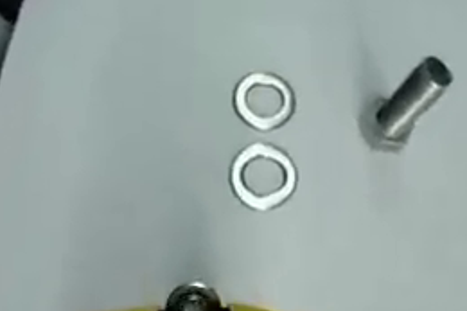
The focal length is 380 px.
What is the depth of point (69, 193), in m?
0.202
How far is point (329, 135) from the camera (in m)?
0.206
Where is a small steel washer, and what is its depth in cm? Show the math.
Position in the image: (259, 78)
Edges: (242, 79), (284, 121)
Apparent span = √((284 - 242)² + (121 - 79)²) = 59 px
Physical span ≈ 3.5 cm
Depth = focal length × physical span / apparent span = 380 × 3.5 / 59 = 22.5 cm
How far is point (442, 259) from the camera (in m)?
0.174
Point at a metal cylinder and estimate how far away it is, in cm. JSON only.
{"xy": [428, 81], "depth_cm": 14.4}
